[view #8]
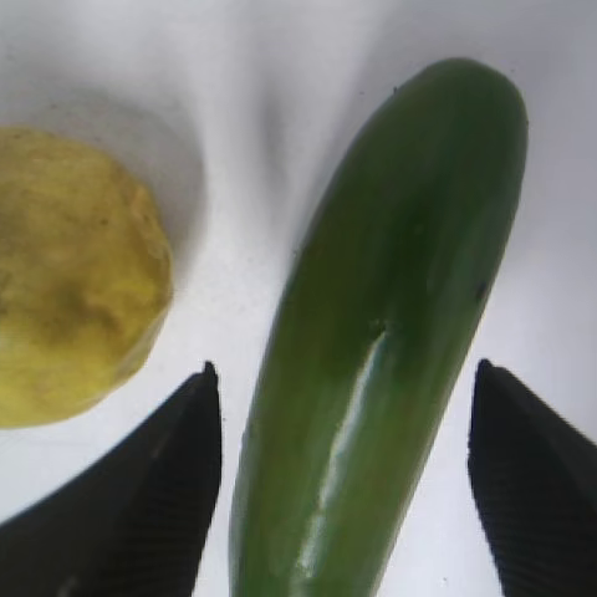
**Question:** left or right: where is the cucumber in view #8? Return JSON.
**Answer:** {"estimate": "right"}

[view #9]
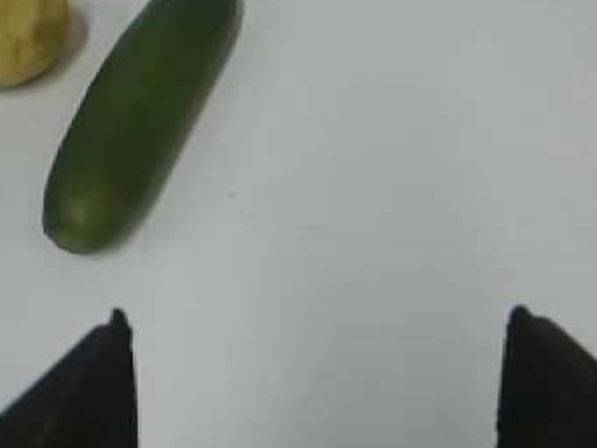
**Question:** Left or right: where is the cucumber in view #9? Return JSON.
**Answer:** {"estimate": "left"}

